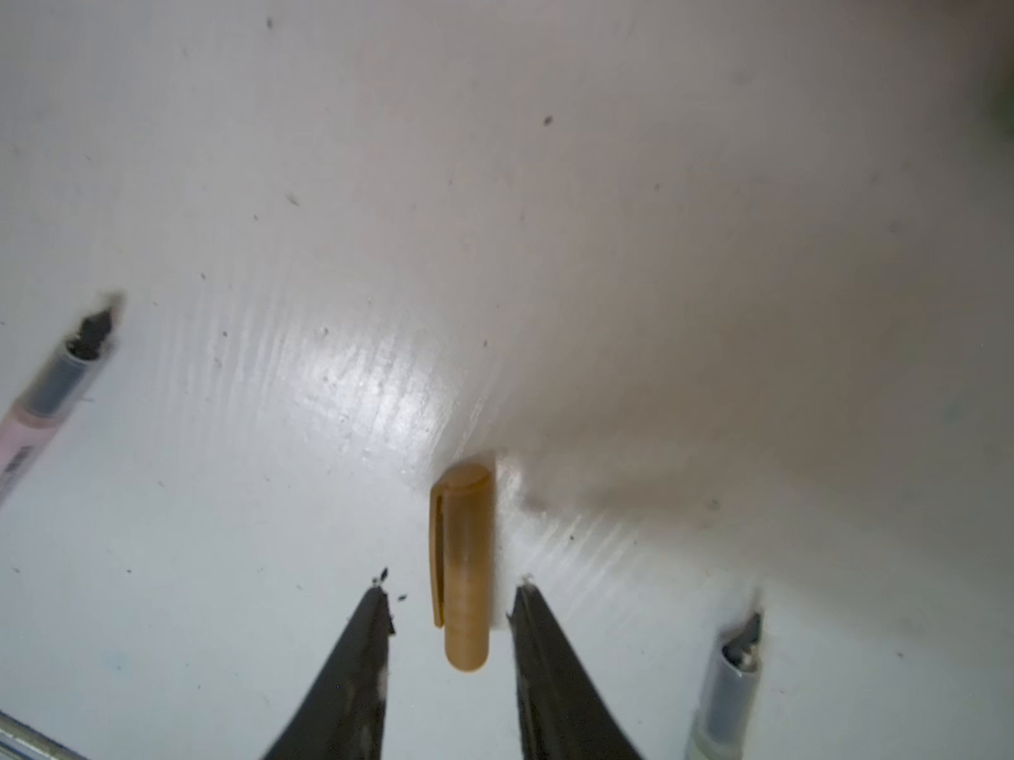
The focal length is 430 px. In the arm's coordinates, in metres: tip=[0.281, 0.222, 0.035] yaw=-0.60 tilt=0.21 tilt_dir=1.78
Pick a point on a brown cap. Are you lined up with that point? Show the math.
Brown cap: at (462, 526)
Spot straight below the gripper: (456, 553)
Gap right in the picture ~ 0.001 m
Gap up in the picture ~ 0.008 m
Picture right, in the arm's axes = (cos(yaw), sin(yaw)) = (cos(-0.60), sin(-0.60)) = (0.825, -0.565)
Picture up, in the arm's axes = (-sin(yaw), cos(yaw)) = (0.565, 0.825)
Move = gap right * picture right + gap up * picture up = 0.001 * (0.825, -0.565) + 0.008 * (0.565, 0.825) = (0.005, 0.006) m
New position = tip + move = (0.281, 0.222) + (0.005, 0.006) = (0.286, 0.228) m
Distance to move = sqrt(0.005**2 + 0.006**2) = 0.008 m
Lined up (within 0.02 m)? 0.008 < 0.02, so yes
